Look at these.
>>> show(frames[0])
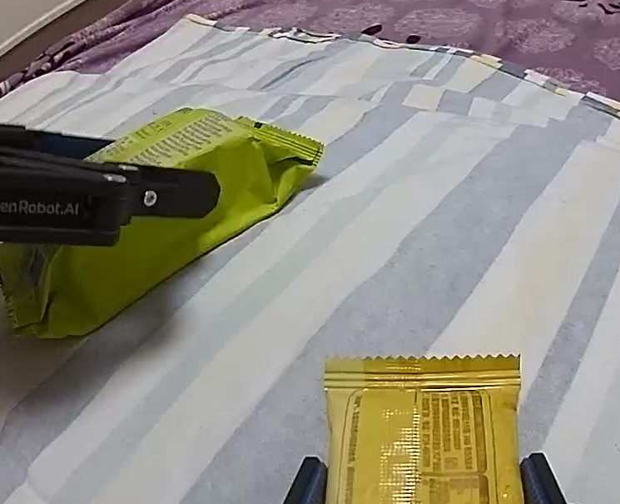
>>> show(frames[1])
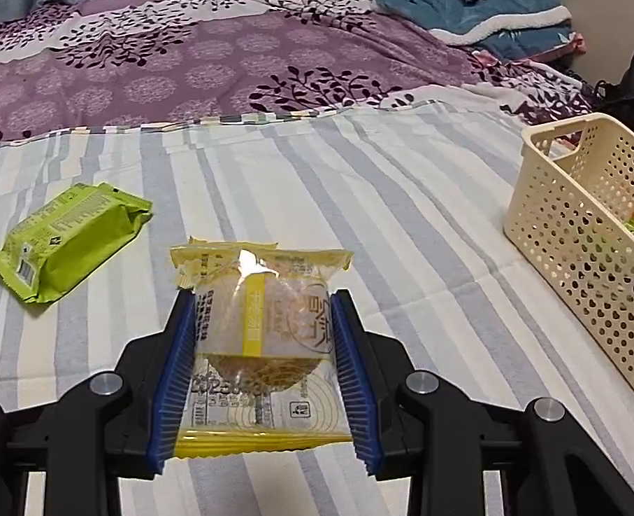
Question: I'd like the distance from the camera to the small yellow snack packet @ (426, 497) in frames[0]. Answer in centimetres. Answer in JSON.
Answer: {"estimate_cm": 10.2}

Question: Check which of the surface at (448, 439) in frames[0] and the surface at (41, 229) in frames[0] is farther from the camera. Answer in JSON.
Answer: {"estimate": "surface at (41, 229) in frames[0]"}

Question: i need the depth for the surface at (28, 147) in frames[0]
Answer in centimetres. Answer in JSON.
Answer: {"estimate_cm": 19.8}

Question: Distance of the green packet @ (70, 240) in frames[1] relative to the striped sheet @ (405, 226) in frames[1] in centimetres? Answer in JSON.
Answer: {"estimate_cm": 29.6}

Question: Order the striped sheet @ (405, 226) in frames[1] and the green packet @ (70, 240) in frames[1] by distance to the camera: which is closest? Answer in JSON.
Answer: {"estimate": "green packet"}

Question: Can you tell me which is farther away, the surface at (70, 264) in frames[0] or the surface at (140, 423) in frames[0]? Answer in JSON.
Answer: {"estimate": "surface at (70, 264) in frames[0]"}

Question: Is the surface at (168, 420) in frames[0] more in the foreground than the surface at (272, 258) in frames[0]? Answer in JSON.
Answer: {"estimate": true}

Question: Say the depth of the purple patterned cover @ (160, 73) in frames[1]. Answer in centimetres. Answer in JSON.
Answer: {"estimate_cm": 72.9}

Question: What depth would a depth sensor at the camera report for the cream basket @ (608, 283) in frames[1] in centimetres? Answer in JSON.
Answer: {"estimate_cm": 29.1}

